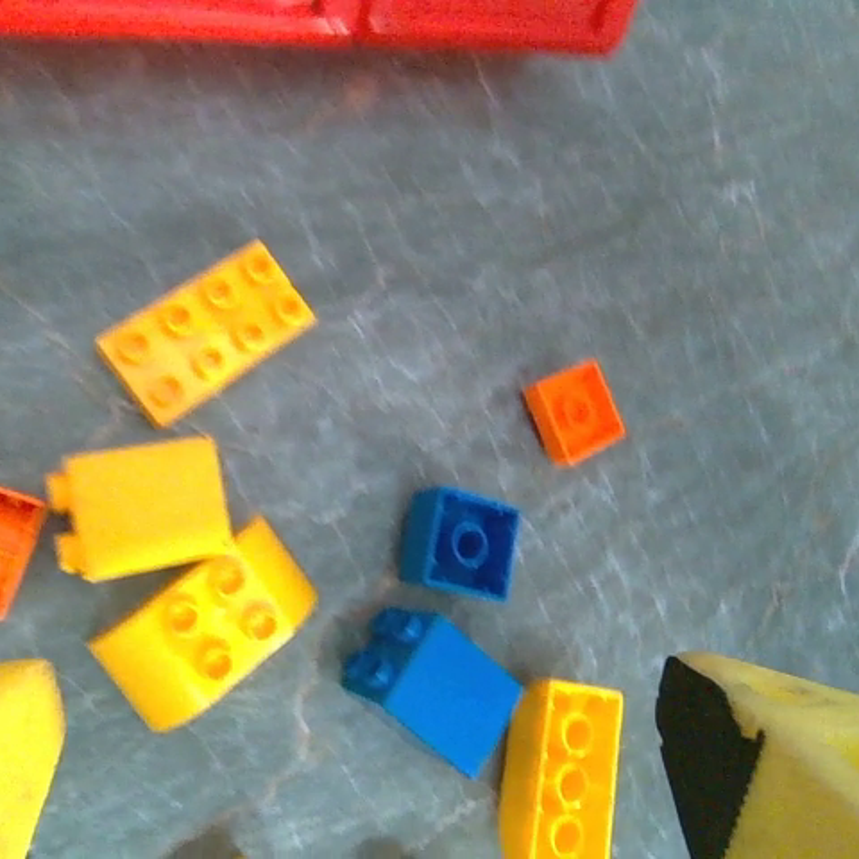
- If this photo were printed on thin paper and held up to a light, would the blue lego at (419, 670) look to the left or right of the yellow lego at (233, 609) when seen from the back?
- Left
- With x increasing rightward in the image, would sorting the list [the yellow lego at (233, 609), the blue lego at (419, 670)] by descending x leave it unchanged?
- No
